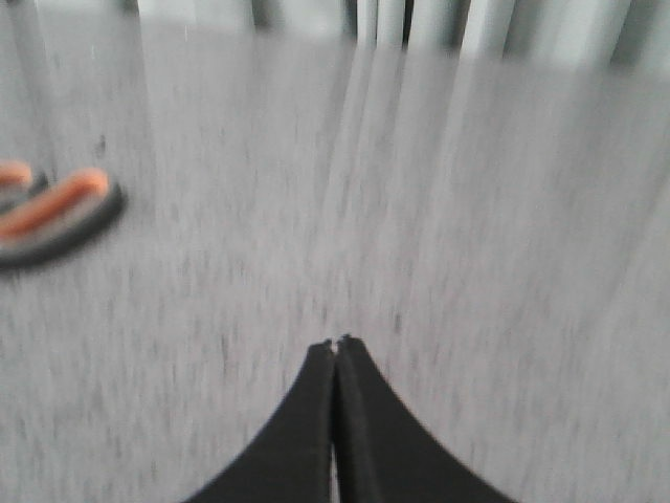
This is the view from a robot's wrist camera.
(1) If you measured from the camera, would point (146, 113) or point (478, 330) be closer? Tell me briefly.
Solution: Point (478, 330) is the nearer one.
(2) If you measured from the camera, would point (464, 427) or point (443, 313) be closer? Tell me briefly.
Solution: Point (464, 427) is the nearer one.
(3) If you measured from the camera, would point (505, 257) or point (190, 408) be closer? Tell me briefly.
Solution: Point (190, 408) is the nearer one.
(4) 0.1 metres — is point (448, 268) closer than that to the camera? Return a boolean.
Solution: false
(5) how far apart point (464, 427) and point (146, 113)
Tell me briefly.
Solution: 0.311 metres or so.
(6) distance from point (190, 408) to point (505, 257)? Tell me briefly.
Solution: Roughly 0.165 metres in a straight line.
